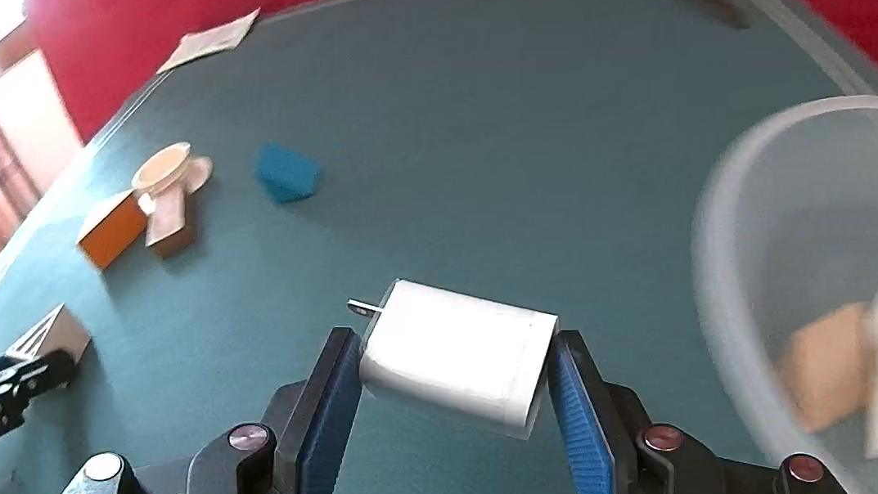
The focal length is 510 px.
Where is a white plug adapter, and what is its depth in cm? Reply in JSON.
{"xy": [459, 353], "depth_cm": 11.4}
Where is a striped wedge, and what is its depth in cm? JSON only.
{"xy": [63, 329], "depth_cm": 22.4}
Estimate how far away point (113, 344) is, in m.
0.236
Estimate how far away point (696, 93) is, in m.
0.284
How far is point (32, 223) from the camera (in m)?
0.387
